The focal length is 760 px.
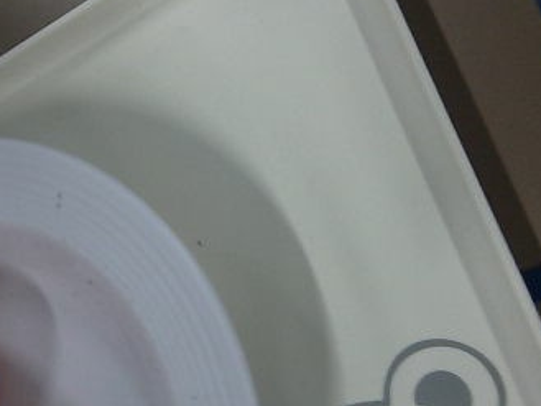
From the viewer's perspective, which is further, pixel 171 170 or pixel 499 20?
pixel 171 170

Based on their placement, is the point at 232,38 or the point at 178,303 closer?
the point at 178,303

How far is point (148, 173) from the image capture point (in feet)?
0.91

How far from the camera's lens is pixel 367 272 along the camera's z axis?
0.24 metres

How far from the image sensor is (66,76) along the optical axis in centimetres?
29.0

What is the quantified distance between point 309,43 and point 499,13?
0.195 ft

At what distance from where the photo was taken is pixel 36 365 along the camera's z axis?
291 mm

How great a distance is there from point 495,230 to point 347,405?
7.3cm

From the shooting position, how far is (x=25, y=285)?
0.29 metres

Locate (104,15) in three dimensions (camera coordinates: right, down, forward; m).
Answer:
(-0.061, -0.069, 0.279)

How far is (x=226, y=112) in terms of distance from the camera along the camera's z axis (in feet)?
0.87

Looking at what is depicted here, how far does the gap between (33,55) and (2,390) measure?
0.431 ft

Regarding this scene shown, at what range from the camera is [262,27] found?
0.26 m

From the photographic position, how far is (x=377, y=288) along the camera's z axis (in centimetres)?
24.4

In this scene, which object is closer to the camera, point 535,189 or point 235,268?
point 535,189

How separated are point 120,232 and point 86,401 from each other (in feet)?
0.24

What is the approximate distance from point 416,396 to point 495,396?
0.076ft

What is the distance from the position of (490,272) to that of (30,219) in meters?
0.15

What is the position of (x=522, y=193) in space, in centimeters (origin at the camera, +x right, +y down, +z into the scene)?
(7.4, -0.3, 23.0)

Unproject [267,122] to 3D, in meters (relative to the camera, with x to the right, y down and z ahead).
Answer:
(-0.001, -0.027, 0.259)

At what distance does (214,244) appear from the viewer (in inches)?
10.43
